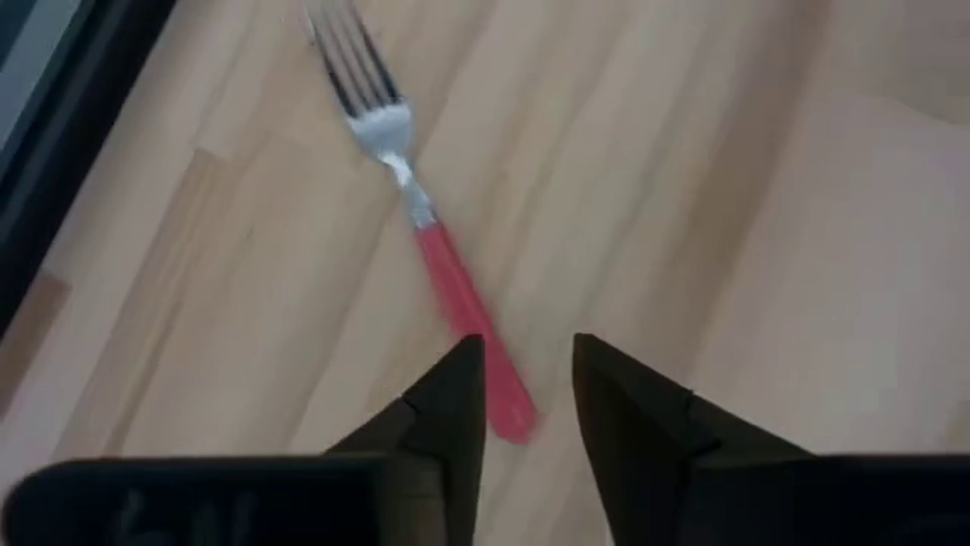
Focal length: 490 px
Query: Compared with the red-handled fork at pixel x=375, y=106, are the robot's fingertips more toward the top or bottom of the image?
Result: Bottom
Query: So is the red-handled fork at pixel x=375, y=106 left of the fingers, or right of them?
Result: Left
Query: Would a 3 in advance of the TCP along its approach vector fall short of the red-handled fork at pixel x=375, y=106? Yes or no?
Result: Yes
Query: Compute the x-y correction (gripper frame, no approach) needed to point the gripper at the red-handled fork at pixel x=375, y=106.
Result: 2.3 in left and 2.1 in up
